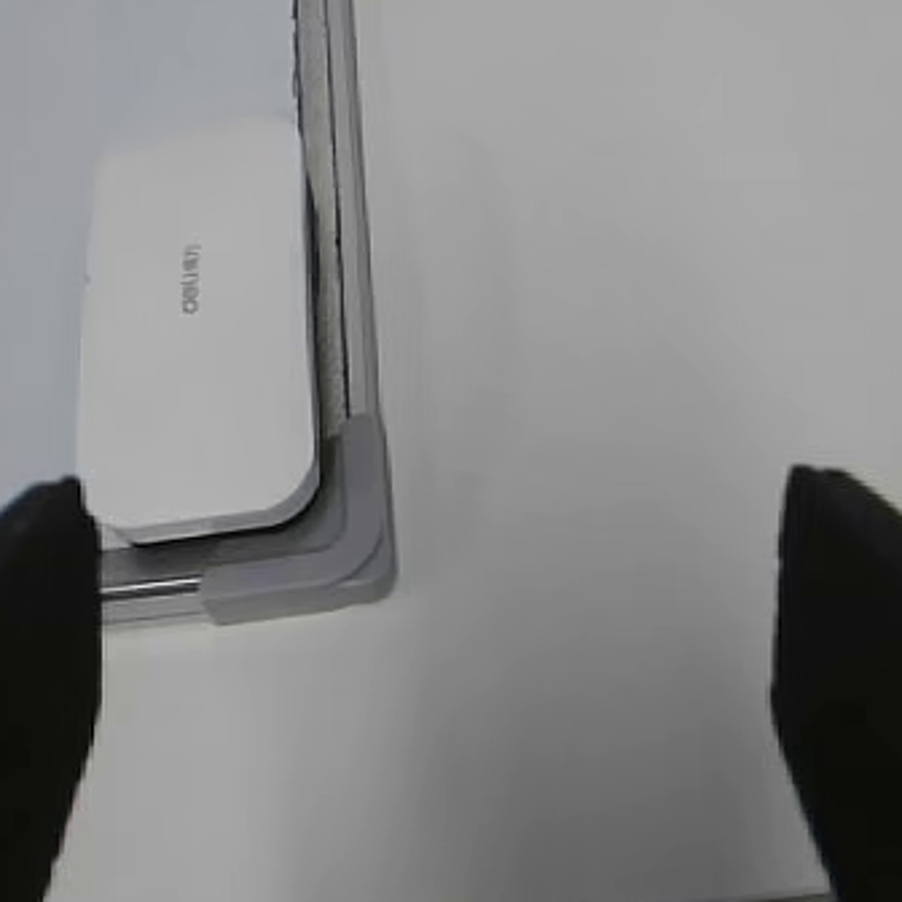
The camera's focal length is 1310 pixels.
The distance separating the eraser near (202, 339) from the fingertips is 24.3 centimetres.
